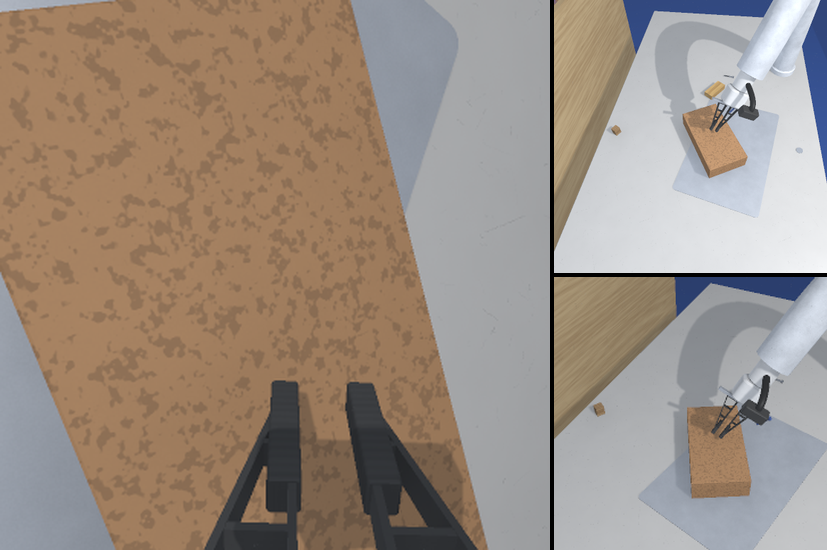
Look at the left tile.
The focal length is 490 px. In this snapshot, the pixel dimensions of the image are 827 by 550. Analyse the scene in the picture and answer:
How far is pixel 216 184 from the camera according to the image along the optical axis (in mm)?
128

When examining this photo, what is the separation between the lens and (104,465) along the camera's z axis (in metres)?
0.116

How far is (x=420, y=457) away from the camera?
0.540 feet

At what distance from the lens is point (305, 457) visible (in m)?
0.143

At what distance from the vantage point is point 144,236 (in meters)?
0.119

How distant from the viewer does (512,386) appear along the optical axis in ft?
0.873

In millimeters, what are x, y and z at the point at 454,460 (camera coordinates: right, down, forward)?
(63, 66, 172)

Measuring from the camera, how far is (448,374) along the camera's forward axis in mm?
243

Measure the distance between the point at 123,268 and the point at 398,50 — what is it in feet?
0.559

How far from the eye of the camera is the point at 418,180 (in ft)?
0.755

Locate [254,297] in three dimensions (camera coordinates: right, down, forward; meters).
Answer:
(-0.006, 0.006, 0.134)

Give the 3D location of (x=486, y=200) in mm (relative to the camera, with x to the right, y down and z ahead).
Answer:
(110, -39, 252)

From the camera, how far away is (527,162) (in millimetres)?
267
